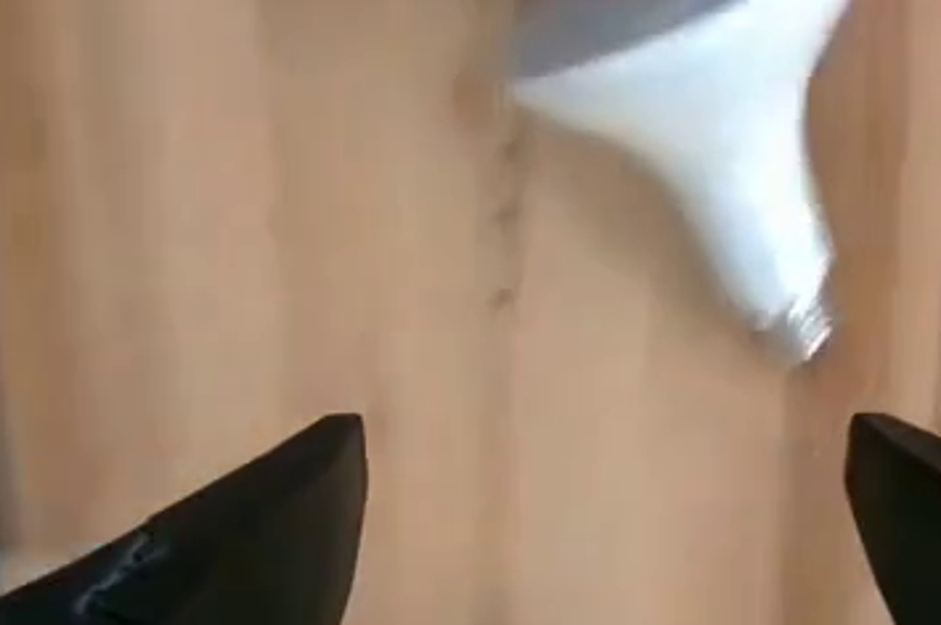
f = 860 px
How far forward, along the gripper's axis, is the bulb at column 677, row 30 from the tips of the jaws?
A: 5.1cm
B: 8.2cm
B
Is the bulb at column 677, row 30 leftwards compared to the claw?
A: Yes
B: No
B
